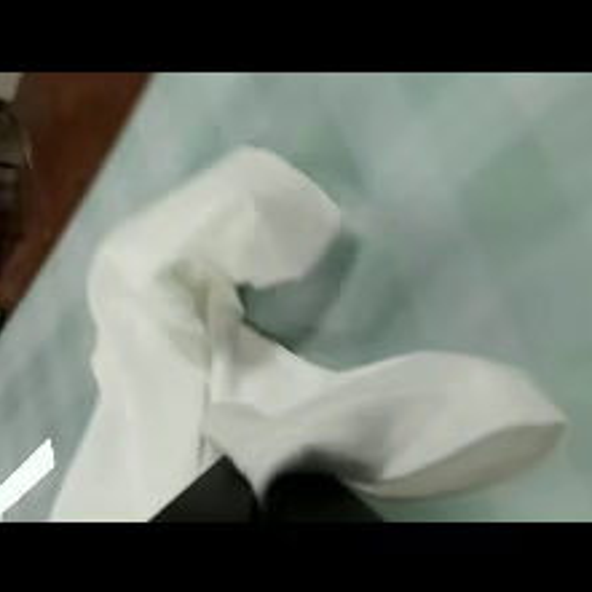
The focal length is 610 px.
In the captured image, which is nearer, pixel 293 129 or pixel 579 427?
pixel 579 427

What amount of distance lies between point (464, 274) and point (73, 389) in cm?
37.0

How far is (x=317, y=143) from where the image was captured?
0.326m

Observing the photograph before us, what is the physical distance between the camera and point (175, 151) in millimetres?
415

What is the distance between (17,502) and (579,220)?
0.563 meters

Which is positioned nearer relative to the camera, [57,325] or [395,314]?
[395,314]

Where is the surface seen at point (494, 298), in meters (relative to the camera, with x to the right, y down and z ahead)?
(0.081, 0.001, 0.258)

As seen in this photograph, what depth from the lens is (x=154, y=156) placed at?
0.433m

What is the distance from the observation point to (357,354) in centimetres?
30.5

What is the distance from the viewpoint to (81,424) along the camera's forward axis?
19.61 inches

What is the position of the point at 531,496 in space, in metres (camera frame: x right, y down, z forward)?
(0.092, 0.079, 0.244)

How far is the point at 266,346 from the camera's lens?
0.338 m

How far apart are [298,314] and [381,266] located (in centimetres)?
6.0

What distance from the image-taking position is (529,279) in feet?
0.814

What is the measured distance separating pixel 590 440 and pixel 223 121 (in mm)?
266

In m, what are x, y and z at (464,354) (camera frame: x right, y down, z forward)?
(0.072, 0.025, 0.265)

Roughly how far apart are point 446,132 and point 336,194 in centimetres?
6.7

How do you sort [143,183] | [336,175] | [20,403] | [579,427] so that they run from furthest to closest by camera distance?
[20,403] → [143,183] → [336,175] → [579,427]

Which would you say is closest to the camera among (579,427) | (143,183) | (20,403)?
(579,427)

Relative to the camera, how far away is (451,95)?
0.898ft

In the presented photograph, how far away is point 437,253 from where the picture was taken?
276 millimetres

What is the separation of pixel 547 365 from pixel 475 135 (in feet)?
0.325
